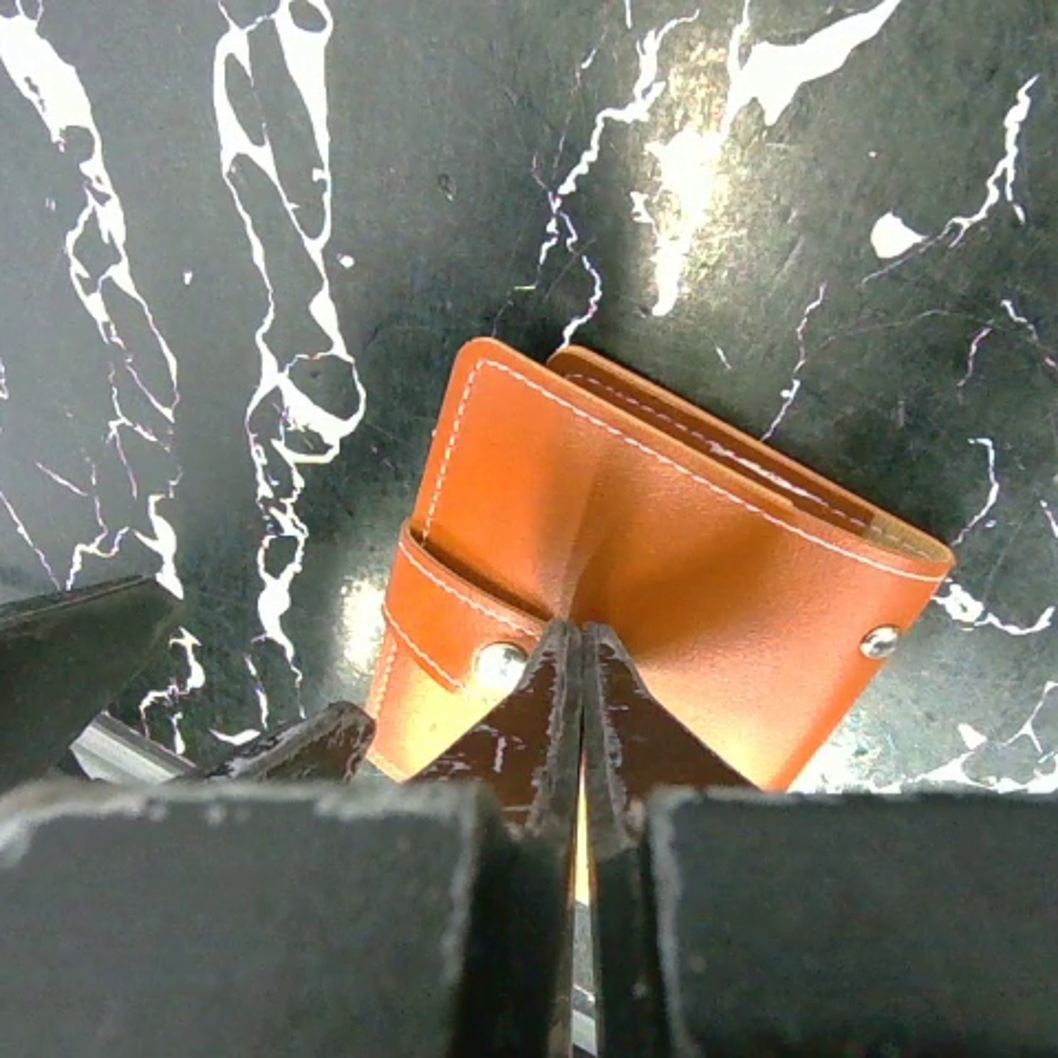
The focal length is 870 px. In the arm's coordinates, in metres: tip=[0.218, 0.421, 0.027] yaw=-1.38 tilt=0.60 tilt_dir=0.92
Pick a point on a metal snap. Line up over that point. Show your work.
Metal snap: pixel (882, 640)
Spot straight below the gripper: (621, 607)
Offset right in the image ≈ 0.048 m
Offset up in the image ≈ 0.011 m (as if seen from straight overhead; perspective puts the point's pixel below the landing spot)
Image right, in the arm's axes = (cos(yaw), sin(yaw)) = (cos(-1.38), sin(-1.38)) = (0.190, -0.982)
Image up, in the arm's axes = (-sin(yaw), cos(yaw)) = (0.982, 0.190)
Move = offset right × image right + offset up × image up = 0.048 × (0.190, -0.982) + 0.011 × (0.982, 0.190) = (0.020, -0.045) m
New position = tip + move = (0.218, 0.421) + (0.020, -0.045) = (0.238, 0.376) m
Length of the move = √(0.020² + (-0.045)²) = 0.049 m
Lined up before moving (within 0.02 m)? 0.049 ≥ 0.02, so no
